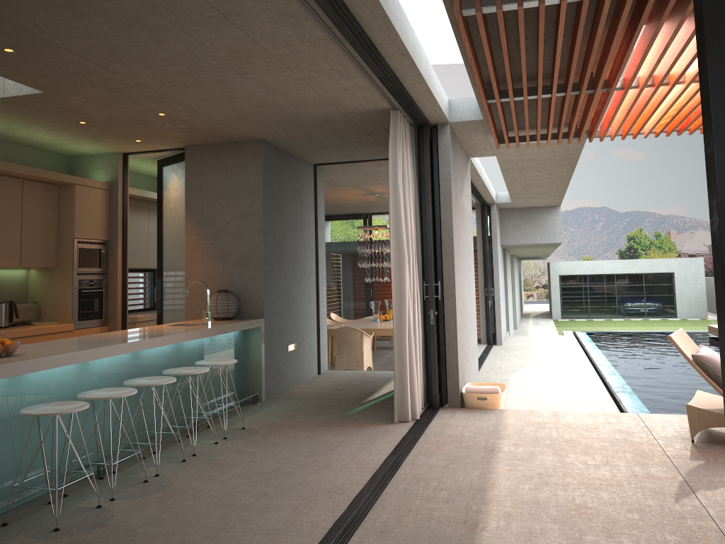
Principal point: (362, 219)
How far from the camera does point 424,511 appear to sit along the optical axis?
11.9 feet

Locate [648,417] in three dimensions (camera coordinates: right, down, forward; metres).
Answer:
(2.64, 1.83, 5.77)

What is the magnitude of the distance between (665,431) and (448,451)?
1.94 meters

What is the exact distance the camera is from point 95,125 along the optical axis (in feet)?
20.9

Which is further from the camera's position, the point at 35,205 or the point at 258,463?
the point at 35,205

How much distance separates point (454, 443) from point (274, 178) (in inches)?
150

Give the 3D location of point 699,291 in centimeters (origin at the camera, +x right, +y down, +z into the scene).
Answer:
(1549, 331, 2873)

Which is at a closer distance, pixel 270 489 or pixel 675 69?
pixel 270 489

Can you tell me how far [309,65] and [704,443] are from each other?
4.24m

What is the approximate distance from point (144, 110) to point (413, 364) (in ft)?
11.4

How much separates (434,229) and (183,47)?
11.3ft

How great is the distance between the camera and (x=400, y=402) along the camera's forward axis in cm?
577

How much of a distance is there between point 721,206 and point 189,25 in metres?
3.15

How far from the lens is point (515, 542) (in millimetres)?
3181

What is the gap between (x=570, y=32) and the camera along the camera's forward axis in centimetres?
422

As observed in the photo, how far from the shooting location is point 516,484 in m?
4.05

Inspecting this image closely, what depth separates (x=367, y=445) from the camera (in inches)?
196

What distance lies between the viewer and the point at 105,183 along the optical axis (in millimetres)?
7650

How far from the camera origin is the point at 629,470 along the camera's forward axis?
4.27 meters

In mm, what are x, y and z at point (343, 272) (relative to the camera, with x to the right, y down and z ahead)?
(-487, 1373, 16247)

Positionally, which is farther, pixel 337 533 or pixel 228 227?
pixel 228 227

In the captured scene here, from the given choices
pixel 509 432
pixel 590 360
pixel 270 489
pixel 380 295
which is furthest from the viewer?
pixel 380 295

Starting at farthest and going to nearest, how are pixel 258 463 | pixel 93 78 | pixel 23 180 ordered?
pixel 23 180
pixel 93 78
pixel 258 463
